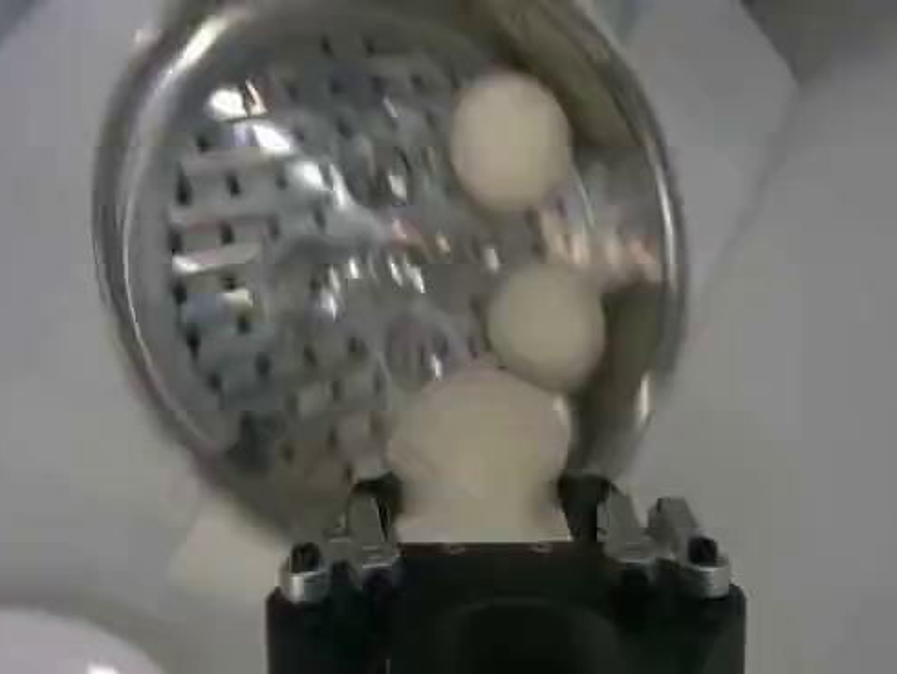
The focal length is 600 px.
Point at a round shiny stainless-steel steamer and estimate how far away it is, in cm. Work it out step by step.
Pixel: (306, 260)
Endpoints: (106, 297), (670, 184)
Apparent size = sqrt((670 - 106)^2 + (297 - 184)^2) = 575 px
True size ≈ 29.4 cm
Depth = focal length * true size / apparent size = 600 * 29.4 / 575 = 30.7 cm
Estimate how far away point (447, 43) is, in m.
0.349
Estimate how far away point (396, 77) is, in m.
0.341
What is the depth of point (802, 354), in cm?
49.7
